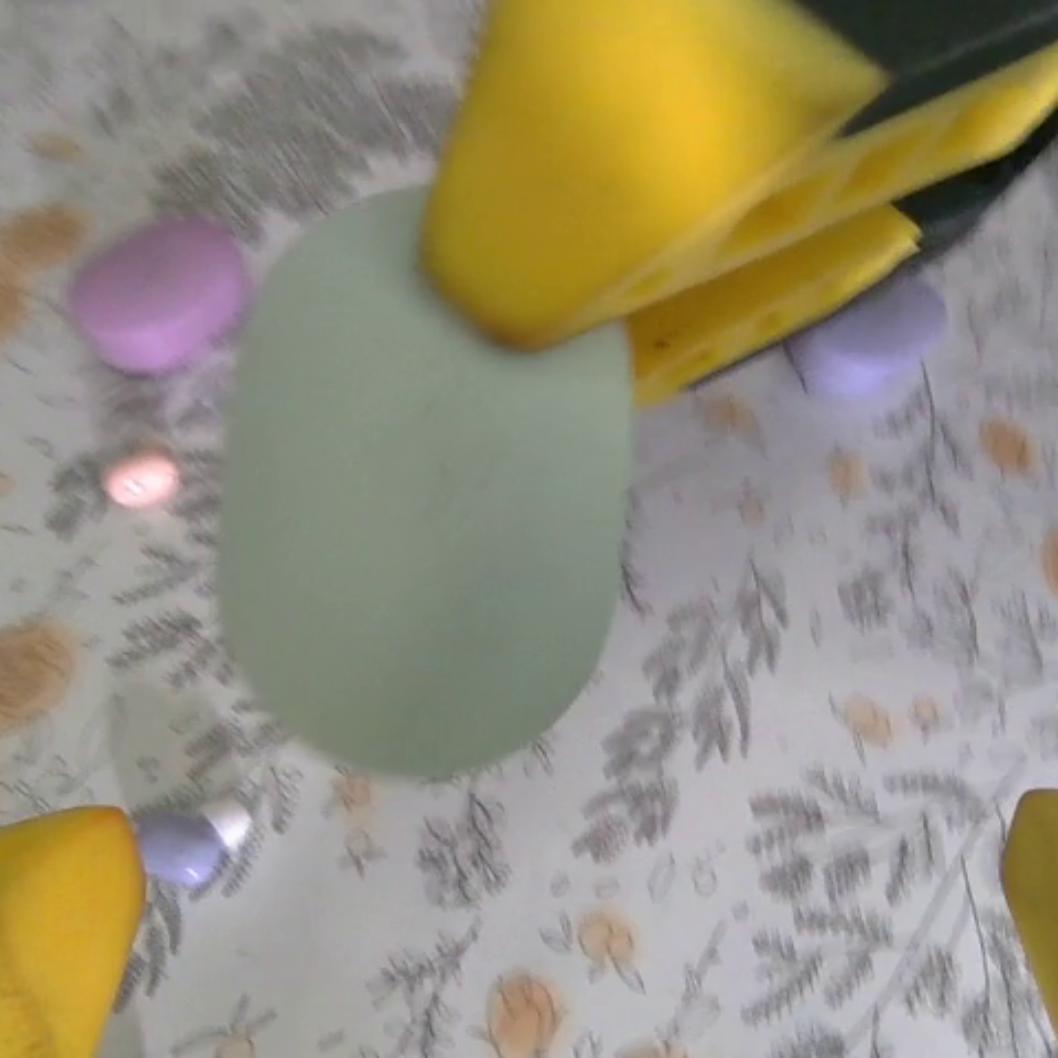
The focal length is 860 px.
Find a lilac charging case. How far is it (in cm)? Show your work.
Pixel: (166, 287)
Edge pixels: (89, 343), (237, 242)
Span in pixels = √((237 − 89)² + (343 − 242)²) = 179 px
Physical span ≈ 5.8 cm
Distance from the camera = focal length × physical span ÷ span in pixels = 860 × 5.8 ÷ 179 = 27.9 cm
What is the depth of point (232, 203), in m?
0.33
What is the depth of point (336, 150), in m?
0.35
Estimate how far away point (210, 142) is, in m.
0.35
